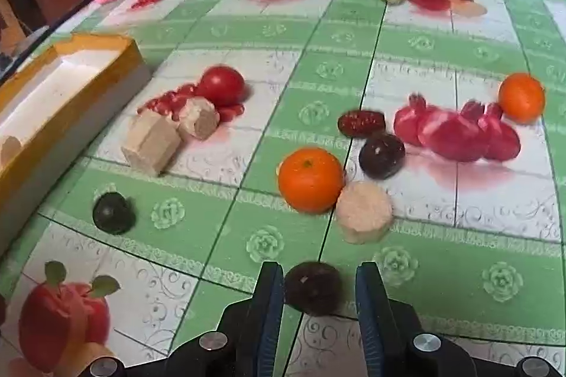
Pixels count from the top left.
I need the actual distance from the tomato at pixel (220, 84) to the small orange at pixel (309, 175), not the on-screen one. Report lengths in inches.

4.2 inches

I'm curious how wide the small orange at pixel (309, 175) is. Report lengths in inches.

1.3 inches

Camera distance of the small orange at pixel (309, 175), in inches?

7.2 inches

